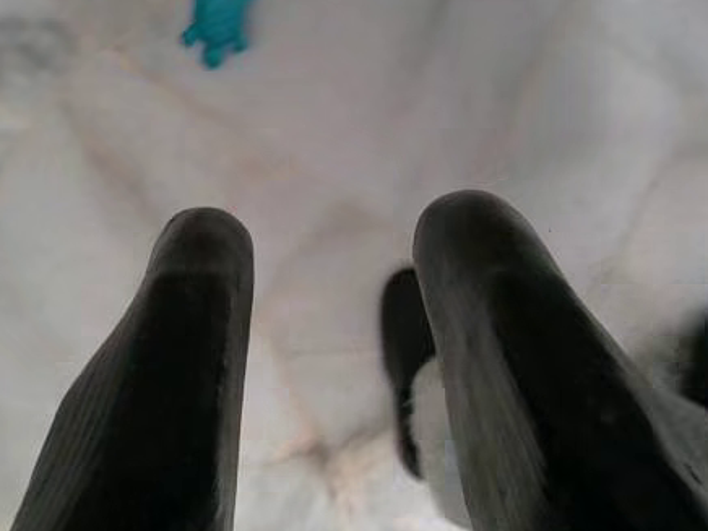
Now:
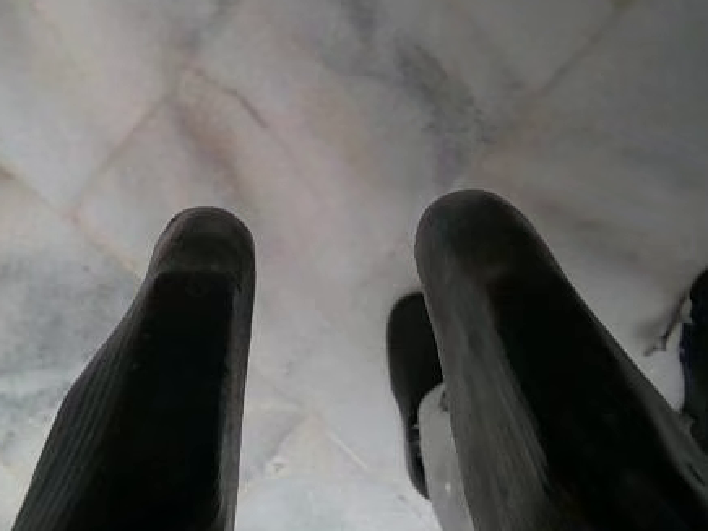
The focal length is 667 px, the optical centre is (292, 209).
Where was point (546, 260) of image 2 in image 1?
on the gripper
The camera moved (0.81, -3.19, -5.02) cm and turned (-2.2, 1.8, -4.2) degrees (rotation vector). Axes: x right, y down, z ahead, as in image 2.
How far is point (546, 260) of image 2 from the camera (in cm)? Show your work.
In image 1: it moves with the camera, so can't triangulate
Depth ≈ 8.8 cm
